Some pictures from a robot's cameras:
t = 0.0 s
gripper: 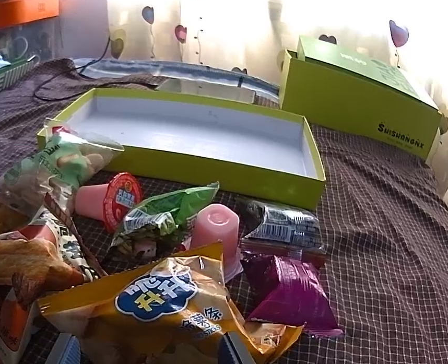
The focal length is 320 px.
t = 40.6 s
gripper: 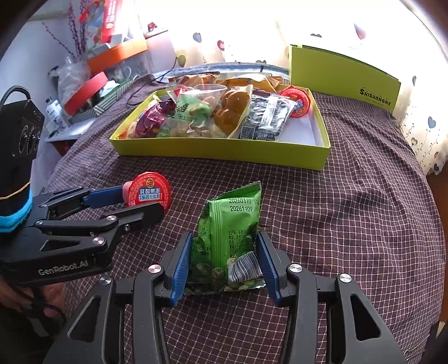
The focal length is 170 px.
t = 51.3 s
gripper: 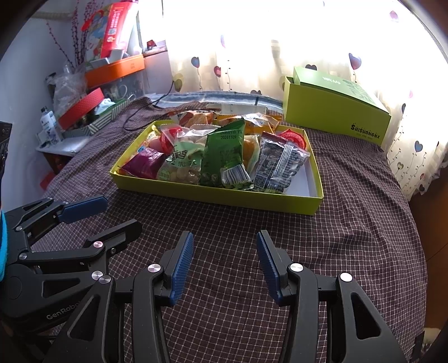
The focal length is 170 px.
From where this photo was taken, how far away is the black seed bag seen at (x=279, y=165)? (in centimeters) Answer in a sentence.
The camera is 18.6 centimeters from the black seed bag seen at (x=279, y=165).
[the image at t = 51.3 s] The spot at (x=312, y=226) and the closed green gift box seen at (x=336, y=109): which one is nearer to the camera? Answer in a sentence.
I'd say the spot at (x=312, y=226).
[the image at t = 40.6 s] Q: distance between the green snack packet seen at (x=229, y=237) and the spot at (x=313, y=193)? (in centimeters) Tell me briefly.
About 9.3 centimeters, straight-line.
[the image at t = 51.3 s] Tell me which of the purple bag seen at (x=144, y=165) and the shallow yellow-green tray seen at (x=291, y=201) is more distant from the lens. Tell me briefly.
the purple bag
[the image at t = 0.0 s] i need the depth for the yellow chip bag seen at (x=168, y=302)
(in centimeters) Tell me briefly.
Maybe 12.7 centimeters.
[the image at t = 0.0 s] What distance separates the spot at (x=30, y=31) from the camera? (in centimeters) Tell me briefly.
Looks like 67.4 centimeters.
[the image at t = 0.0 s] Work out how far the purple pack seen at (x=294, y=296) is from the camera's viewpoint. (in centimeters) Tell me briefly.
Maybe 16.9 centimeters.
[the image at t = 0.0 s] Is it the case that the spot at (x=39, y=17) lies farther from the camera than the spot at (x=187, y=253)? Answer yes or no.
yes
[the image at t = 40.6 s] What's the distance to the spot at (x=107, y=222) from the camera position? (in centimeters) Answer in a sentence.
It's roughly 8.9 centimeters from the lens.
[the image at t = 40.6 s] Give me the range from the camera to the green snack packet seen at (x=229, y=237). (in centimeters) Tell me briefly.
10.6 centimeters or so.
